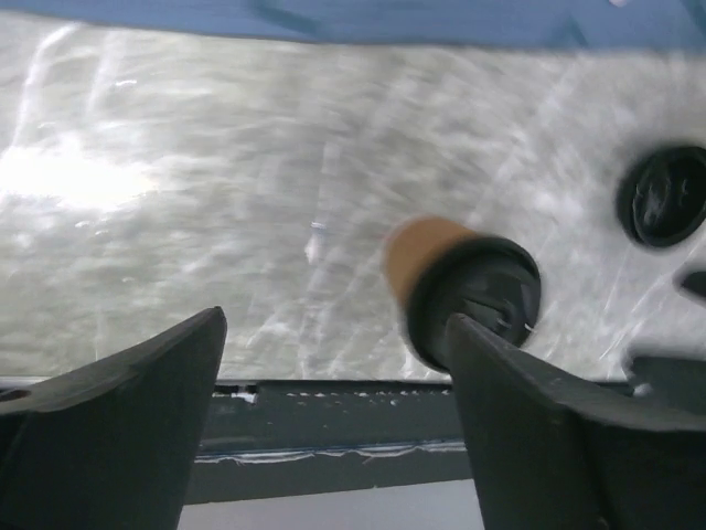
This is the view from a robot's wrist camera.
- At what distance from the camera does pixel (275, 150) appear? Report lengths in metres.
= 0.28
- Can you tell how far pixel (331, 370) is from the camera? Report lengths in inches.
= 14
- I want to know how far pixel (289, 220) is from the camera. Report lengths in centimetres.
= 30
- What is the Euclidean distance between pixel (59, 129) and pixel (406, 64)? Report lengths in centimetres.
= 21
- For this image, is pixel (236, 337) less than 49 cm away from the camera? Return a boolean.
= True
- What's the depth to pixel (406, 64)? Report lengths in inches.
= 11
